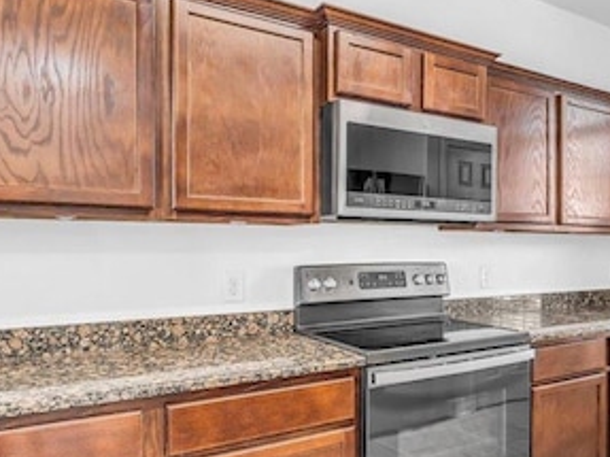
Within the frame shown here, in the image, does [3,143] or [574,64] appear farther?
[574,64]

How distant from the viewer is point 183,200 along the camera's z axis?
7.22 feet

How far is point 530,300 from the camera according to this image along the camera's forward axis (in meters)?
3.33

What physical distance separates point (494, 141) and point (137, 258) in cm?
163

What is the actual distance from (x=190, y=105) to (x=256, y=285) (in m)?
0.81

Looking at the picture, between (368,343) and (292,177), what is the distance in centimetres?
71

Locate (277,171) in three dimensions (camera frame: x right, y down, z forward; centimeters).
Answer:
(-8, -22, 235)

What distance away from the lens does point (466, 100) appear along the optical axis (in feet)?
8.75

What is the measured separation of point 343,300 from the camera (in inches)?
106

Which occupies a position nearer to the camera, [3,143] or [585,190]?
[3,143]

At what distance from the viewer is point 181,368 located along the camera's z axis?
1.93 metres

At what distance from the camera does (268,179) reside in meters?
2.34

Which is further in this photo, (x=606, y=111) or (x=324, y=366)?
(x=606, y=111)

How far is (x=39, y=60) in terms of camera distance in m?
2.04

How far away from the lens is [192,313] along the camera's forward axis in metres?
2.50

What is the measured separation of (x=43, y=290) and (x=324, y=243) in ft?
3.59

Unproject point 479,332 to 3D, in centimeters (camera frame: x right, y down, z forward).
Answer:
(75, 45, 240)

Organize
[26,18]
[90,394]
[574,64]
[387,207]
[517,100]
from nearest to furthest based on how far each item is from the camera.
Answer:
[90,394]
[26,18]
[387,207]
[517,100]
[574,64]

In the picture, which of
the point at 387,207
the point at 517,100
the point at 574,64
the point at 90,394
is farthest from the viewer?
the point at 574,64

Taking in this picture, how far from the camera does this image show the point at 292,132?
239cm

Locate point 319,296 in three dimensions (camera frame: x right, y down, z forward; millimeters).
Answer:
(86, 303, 2631)

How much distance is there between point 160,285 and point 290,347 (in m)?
0.58

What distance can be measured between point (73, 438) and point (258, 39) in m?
1.48
